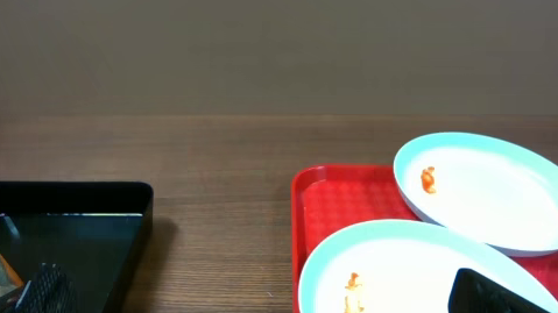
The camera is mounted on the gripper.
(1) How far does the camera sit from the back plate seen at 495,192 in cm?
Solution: 41.4
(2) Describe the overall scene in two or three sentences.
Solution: A brown wood-grain table stands against a plain grey wall. On the right, two white dishes with pale aqua rims and orange-brown smears sit on or over a red tray. On the left is a black container, partly out of view, with a few items inside.
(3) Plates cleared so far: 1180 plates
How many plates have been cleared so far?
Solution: So far, 1180 plates have been cleared.
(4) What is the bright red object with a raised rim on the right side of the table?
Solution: A tray
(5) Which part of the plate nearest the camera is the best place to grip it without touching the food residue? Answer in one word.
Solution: Rim
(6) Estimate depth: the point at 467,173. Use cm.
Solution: 43.9
